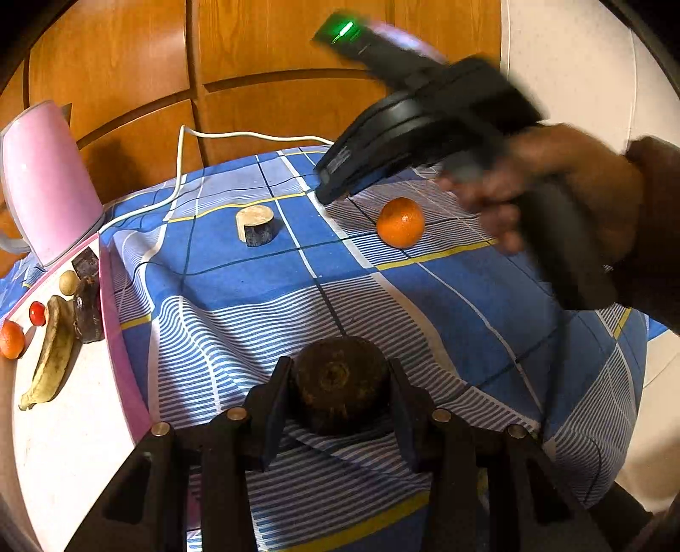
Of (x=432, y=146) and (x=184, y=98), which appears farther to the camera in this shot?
(x=184, y=98)

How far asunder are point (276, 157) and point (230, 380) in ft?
1.26

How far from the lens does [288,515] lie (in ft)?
0.24

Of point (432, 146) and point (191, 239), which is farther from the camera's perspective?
point (191, 239)

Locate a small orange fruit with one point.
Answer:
[12,339]

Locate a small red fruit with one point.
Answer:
[37, 313]

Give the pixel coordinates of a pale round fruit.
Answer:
(68, 283)

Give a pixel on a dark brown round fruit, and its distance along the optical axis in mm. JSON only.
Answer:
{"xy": [340, 393], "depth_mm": 96}

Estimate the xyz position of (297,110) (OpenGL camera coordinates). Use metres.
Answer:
(-0.077, 0.353, -0.402)

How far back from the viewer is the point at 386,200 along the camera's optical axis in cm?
27.6

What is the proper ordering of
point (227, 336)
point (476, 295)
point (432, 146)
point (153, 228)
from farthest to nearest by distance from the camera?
1. point (153, 228)
2. point (476, 295)
3. point (227, 336)
4. point (432, 146)

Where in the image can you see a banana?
(53, 353)

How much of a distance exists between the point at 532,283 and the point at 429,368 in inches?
5.36

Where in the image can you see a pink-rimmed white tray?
[85,425]

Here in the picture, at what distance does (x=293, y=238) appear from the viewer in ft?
0.71

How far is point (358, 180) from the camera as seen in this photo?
0.420ft

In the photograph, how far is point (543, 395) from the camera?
0.11 m

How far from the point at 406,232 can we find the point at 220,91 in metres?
0.43

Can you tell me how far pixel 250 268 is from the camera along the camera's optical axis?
0.609 ft

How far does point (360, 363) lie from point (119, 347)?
148 mm

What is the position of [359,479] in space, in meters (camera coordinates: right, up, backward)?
(0.009, -0.075, -0.087)

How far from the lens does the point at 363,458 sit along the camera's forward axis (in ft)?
0.29

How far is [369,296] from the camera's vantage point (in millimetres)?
166
